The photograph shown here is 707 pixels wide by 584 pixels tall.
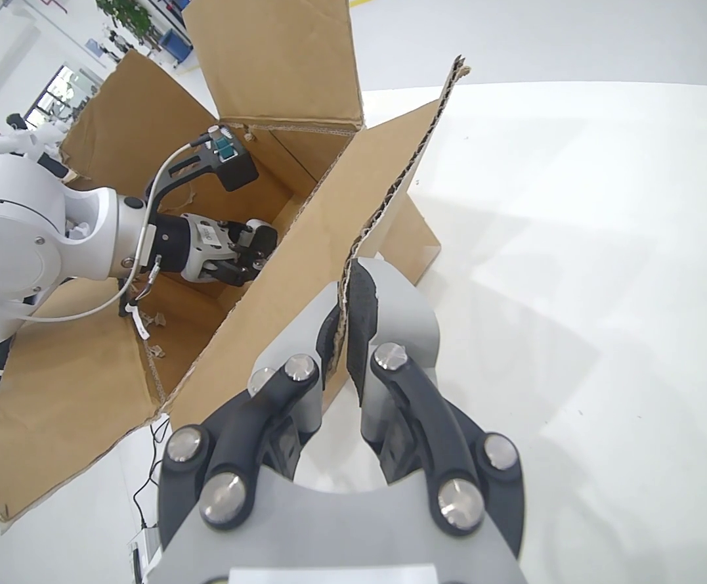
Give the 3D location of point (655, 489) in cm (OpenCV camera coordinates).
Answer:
(17.9, 11.7, 17.3)

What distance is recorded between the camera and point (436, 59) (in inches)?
58.39

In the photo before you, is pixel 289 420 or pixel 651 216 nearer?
pixel 289 420

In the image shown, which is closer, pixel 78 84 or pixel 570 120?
pixel 570 120

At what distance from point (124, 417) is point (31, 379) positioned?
0.117 metres

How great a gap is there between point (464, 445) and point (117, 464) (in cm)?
215.0

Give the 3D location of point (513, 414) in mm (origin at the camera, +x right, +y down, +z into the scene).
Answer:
(118, 92, 234)

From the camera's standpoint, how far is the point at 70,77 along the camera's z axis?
185.90 inches

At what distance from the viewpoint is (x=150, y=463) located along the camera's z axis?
142.1 centimetres

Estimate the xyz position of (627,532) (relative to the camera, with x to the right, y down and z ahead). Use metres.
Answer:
(0.162, 0.143, 0.173)

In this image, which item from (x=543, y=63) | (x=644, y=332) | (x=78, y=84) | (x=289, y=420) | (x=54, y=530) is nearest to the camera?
(x=289, y=420)

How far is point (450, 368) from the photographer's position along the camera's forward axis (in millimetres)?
275

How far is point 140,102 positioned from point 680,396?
1.926 feet

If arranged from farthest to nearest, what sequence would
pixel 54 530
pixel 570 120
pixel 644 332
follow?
pixel 54 530 → pixel 570 120 → pixel 644 332

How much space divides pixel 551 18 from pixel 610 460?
1.689 m

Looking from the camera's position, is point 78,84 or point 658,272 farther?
point 78,84

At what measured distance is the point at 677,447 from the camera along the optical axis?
0.174m

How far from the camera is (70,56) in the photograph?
4.664m

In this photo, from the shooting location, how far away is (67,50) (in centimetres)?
460.9

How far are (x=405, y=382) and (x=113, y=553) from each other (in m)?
2.026

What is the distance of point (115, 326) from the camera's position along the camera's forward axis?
28.5 centimetres

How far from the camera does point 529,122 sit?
1.062 feet

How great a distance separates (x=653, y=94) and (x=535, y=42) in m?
1.305
